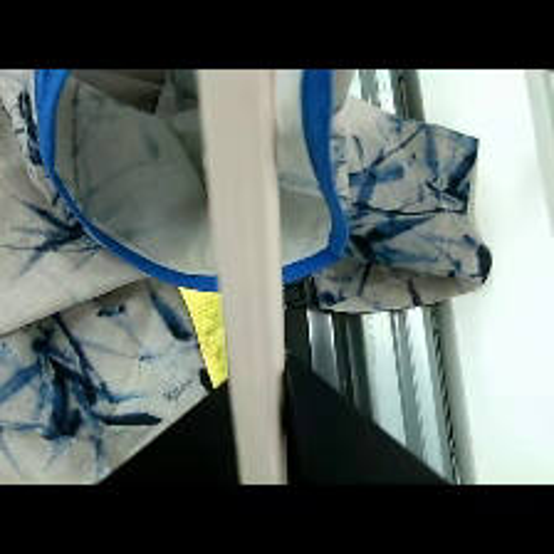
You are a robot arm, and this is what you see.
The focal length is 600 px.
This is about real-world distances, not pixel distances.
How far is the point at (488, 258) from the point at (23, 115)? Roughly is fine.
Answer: 20 centimeters
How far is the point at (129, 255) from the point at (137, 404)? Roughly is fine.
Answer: 6 centimeters
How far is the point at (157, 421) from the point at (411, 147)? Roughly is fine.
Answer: 17 centimeters
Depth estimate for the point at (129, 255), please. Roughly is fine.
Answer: 22 centimeters
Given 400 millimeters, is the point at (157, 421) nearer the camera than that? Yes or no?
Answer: yes
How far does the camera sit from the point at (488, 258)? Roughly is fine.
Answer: 27 centimeters
